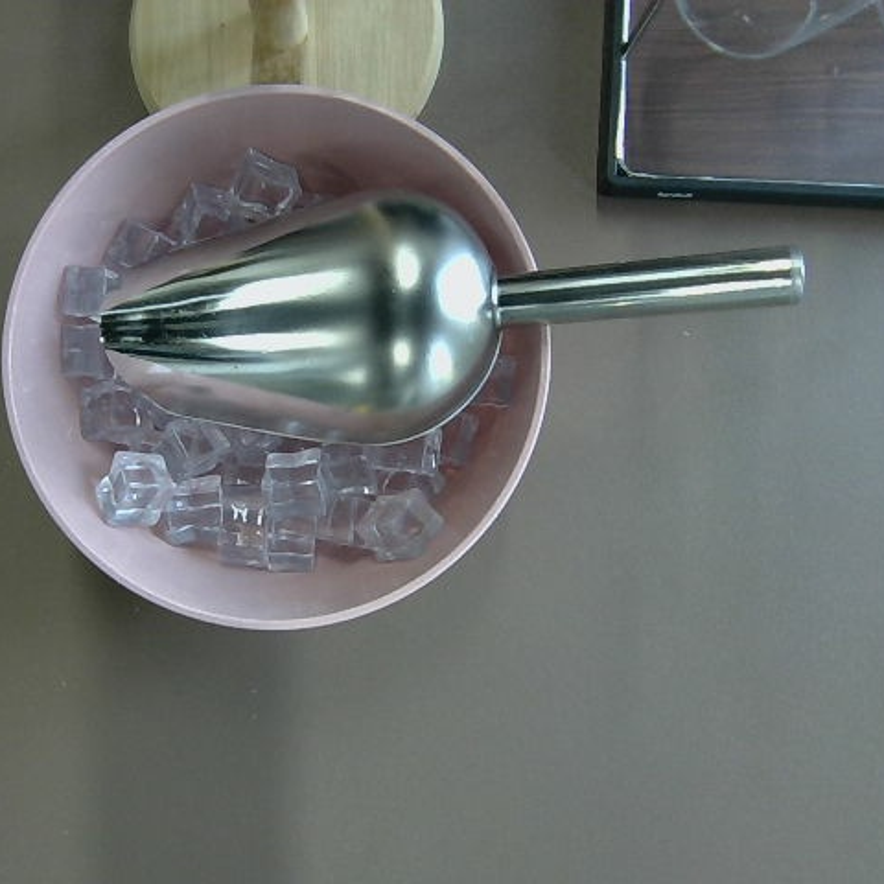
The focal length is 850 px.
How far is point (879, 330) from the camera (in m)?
0.396
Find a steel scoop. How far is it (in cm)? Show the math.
Pixel: (345, 321)
Opposite edges: (417, 195), (480, 384)
Size in pixels = √((480 - 417)² + (384 - 195)²) = 199 px
True size ≈ 7.0 cm
Distance from the camera = focal length · true size / size in pixels = 850 · 7.0 / 199 = 29.9 cm
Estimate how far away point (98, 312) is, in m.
0.337
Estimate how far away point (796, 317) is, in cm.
39.9
